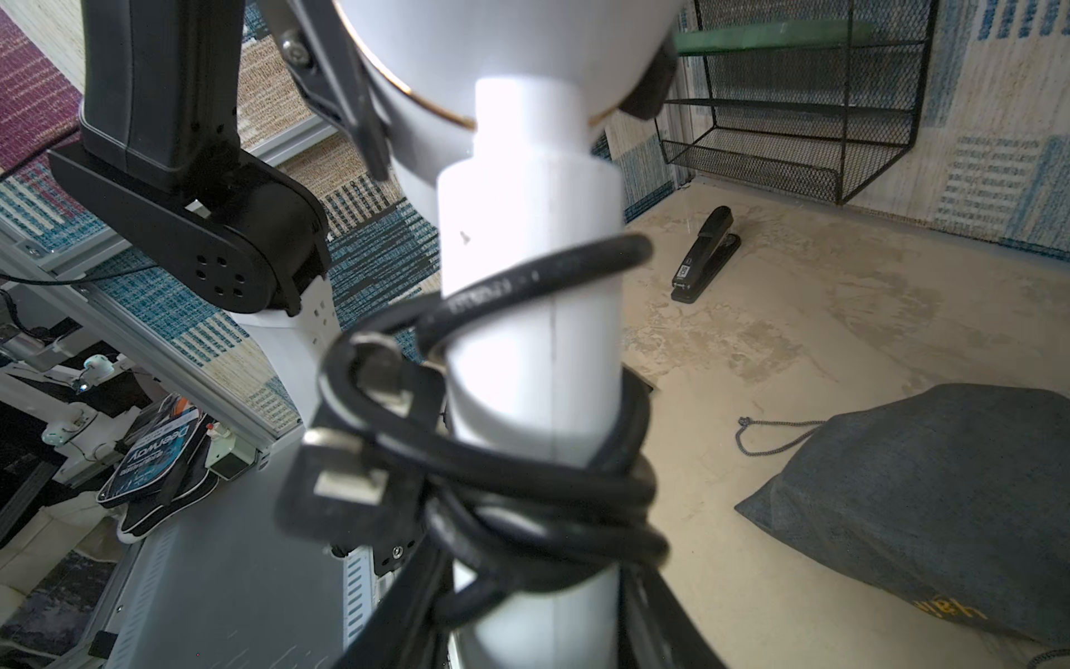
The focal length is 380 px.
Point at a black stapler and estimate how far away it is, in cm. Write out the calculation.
Pixel: (715, 245)
Edge pixels: (674, 300), (732, 219)
Size in pixels = sqrt((732 - 674)^2 + (300 - 219)^2) = 100 px
True size ≈ 15.1 cm
Distance = focal length * true size / size in pixels = 380 * 15.1 / 100 = 57.4 cm
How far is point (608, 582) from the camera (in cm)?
7.3
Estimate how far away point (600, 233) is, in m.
0.063
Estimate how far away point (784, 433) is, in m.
0.394
